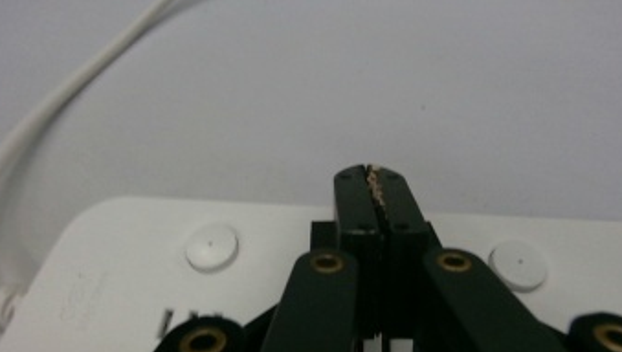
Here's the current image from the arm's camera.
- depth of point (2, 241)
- 15.4 centimetres or so.
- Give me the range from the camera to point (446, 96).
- Maybe 19.9 centimetres.
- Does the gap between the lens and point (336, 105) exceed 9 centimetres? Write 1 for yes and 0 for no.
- 1
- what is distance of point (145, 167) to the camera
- Roughly 17.6 centimetres from the viewpoint.
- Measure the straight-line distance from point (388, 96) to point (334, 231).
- The distance is about 12.8 centimetres.
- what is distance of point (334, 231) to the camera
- Estimated at 8.9 centimetres.
